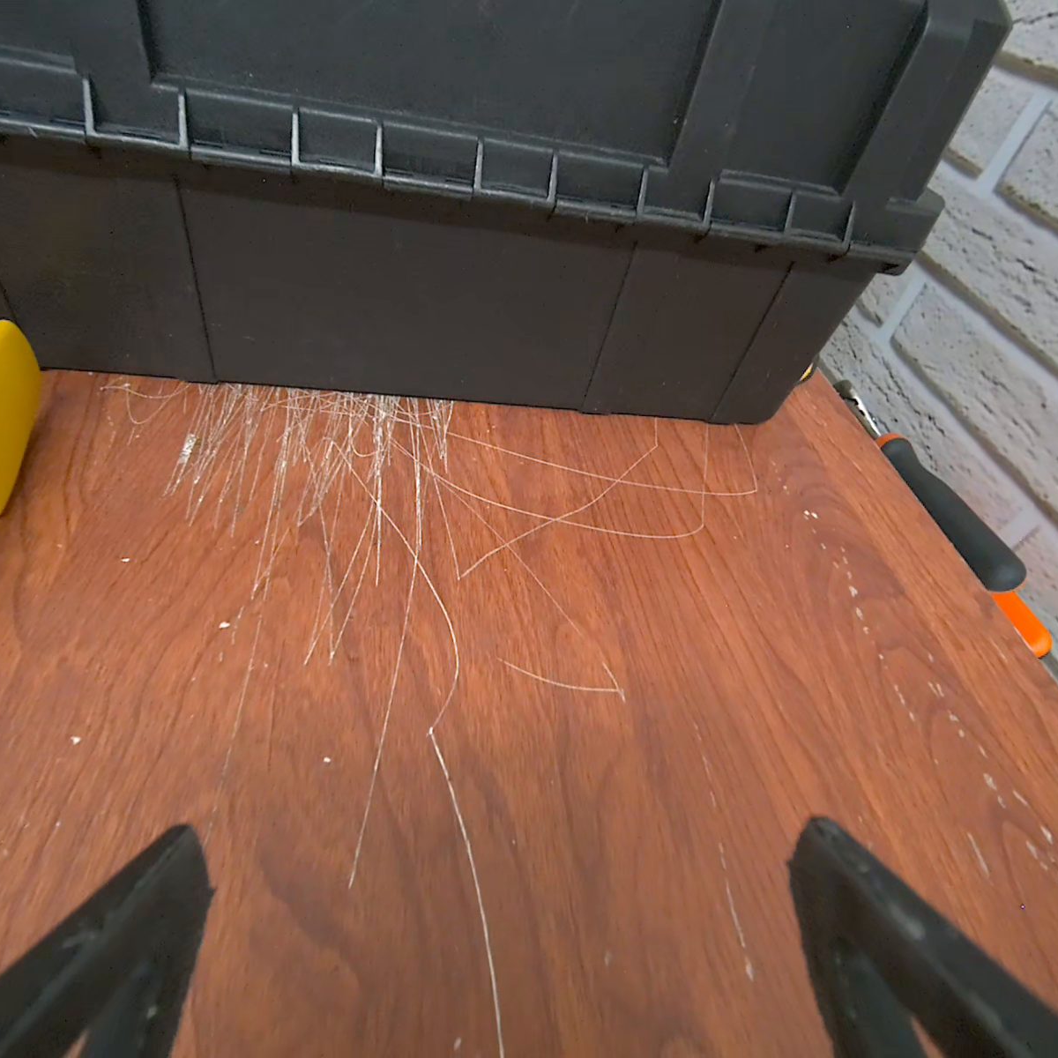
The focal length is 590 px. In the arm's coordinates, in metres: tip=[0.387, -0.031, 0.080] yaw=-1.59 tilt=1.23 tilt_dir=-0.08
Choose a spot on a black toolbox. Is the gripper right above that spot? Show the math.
Black toolbox: pixel (563, 204)
Going straight down, the gripper lands at: (458, 948)
Error right in the image ≈ 0.013 m
Error up in the image ≈ 0.187 m
Image right, in the arm's axes = (cos(yaw), sin(yaw)) = (cos(-1.59), sin(-1.59)) = (-0.019, -1.000)
Image up, in the arm's axes = (-sin(yaw), cos(yaw)) = (1.000, -0.019)
Move = error right * image right + error up * image up = 0.013 * (-0.019, -1.000) + 0.187 * (1.000, -0.019) = (0.187, -0.017) m
New position = tip + move = (0.387, -0.031) + (0.187, -0.017) = (0.574, -0.048) m
Distance to move = sqrt(0.187^2 + (-0.017)^2) = 0.188 m
Lined up (within 0.02 m)? 0.188 >= 0.02, so no
